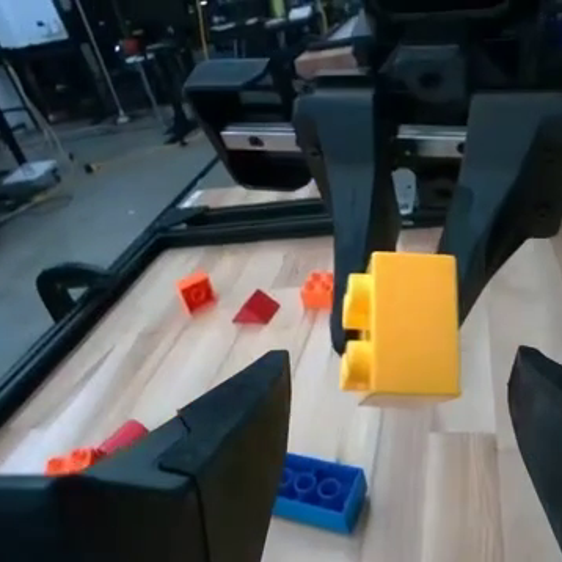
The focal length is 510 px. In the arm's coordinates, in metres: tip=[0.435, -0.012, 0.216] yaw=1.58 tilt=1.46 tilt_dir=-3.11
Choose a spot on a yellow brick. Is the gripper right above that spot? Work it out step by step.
Yellow brick: pixel (404, 324)
Going straight down, the gripper lands at: (397, 376)
Offset right in the picture ≈ 0.003 m
Offset up in the picture ≈ 0.006 m
Picture right, in the arm's axes = (cos(yaw), sin(yaw)) = (cos(1.58), sin(1.58)) = (-0.009, 1.000)
Picture up, in the arm's axes = (-sin(yaw), cos(yaw)) = (-1.000, -0.009)
Move = offset right × picture right + offset up × picture up = 0.003 × (-0.009, 1.000) + 0.006 × (-1.000, -0.009) = (-0.006, 0.003) m
Goal = tip + move = (0.435, -0.012) + (-0.006, 0.003) = (0.429, -0.009) m
Distance to move = √((-0.006)² + 0.003²) = 0.007 m
Lined up (within 0.02 m)? 0.007 < 0.02, so yes
